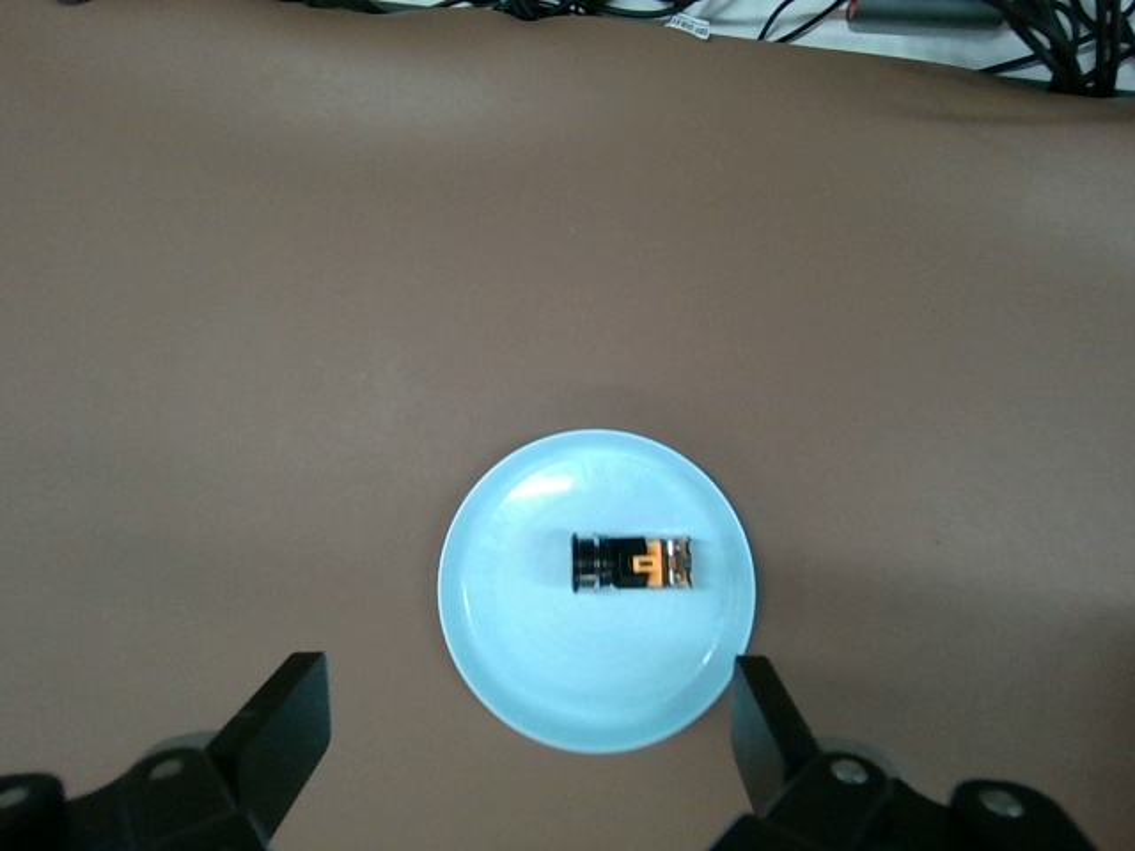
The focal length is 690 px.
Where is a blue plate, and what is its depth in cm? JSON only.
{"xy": [609, 669], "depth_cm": 40.8}
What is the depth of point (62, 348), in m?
0.463
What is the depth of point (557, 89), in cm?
45.6
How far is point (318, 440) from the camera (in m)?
0.443
